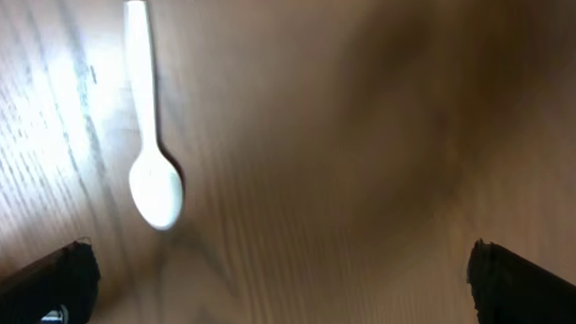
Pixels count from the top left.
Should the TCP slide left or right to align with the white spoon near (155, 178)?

left

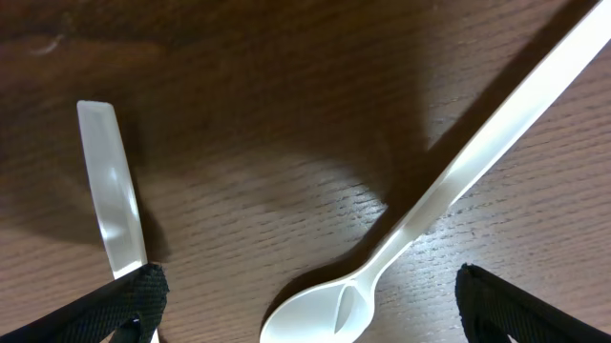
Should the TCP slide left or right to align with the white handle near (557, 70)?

right

